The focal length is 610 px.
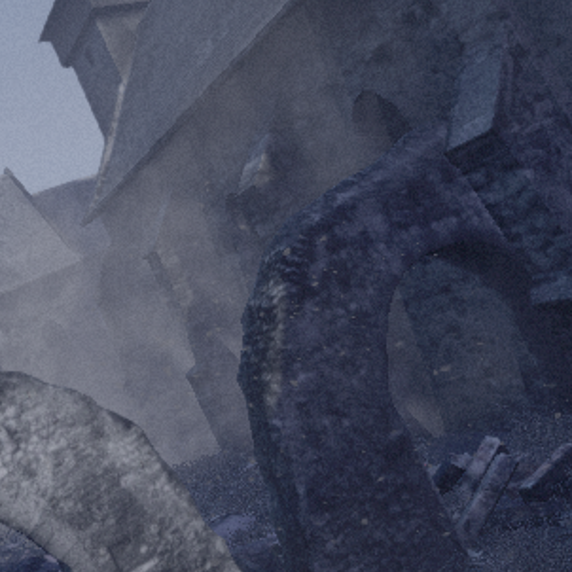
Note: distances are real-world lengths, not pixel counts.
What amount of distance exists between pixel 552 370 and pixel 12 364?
62.7 ft

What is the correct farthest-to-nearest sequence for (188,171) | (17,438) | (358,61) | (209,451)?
(209,451)
(188,171)
(358,61)
(17,438)

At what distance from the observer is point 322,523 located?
6412 mm

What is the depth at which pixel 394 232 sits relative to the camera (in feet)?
24.7

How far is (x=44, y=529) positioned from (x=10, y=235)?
22412mm

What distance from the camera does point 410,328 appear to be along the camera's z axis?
35.4 feet

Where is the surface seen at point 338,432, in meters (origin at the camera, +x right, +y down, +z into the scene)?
(0.44, 1.40, 6.67)

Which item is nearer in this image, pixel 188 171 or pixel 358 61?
pixel 358 61

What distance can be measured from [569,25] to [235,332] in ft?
30.4

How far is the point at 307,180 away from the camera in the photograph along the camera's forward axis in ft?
36.3

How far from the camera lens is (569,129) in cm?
767

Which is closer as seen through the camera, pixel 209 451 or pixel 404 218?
pixel 404 218

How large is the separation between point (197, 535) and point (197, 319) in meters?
7.48

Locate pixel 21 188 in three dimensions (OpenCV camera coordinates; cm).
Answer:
(-1302, -472, 2778)

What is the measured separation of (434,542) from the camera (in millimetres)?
6976

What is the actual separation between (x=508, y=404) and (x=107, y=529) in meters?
6.19

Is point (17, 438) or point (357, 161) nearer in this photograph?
point (17, 438)

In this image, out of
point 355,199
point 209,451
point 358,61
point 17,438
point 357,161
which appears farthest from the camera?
point 209,451

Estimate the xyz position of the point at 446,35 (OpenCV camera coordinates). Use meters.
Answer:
(2.08, -3.34, 8.11)

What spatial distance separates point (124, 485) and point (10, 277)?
20.0m

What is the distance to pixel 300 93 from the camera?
10.3 meters

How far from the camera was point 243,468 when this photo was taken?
43.2ft

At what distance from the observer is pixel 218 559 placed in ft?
22.6
